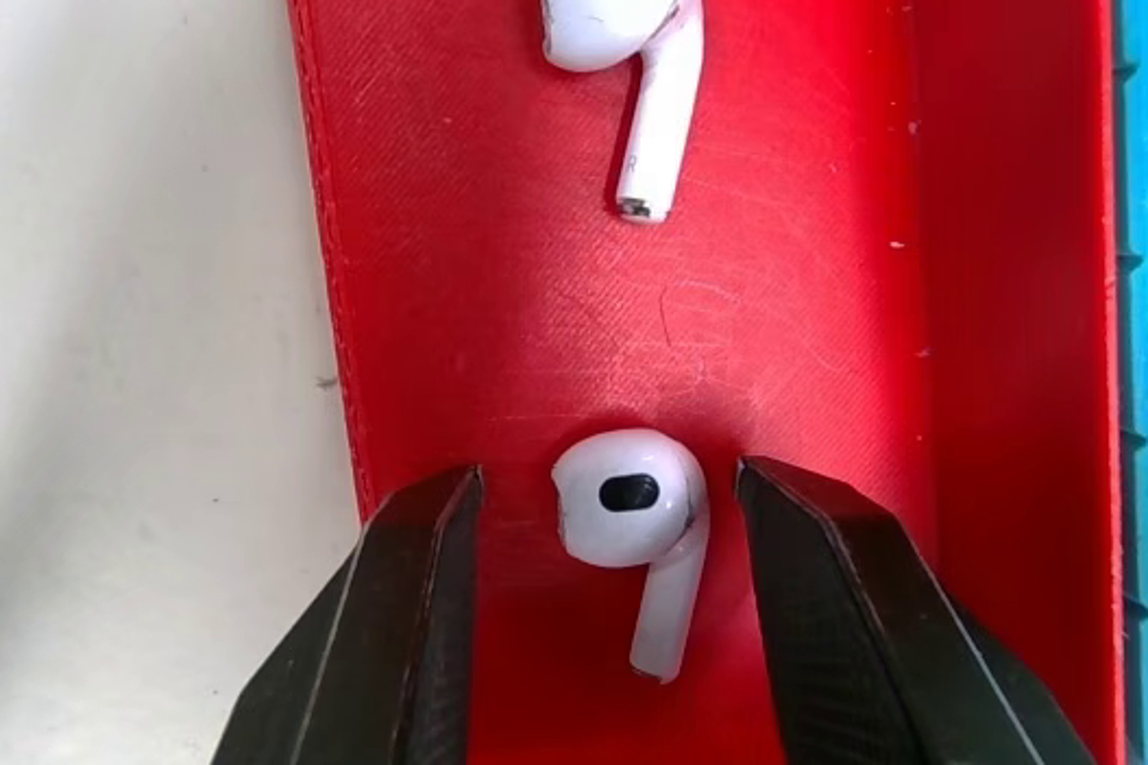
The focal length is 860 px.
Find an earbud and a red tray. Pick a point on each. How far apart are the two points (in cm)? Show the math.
Earbud: pixel (630, 489), depth ≈ 10.4 cm
Red tray: pixel (868, 299), depth ≈ 11.1 cm
Gap in the image plane ≈ 3.9 cm
Depth gap = 11.1 − 10.4 = 0.7 cm
Straight-line distance = √(gap in the image plane² + depth gap²) = √(3.9² + 0.7²) = 4.0 cm
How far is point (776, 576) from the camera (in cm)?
8.6
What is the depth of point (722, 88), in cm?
10.6
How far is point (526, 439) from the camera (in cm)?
11.0
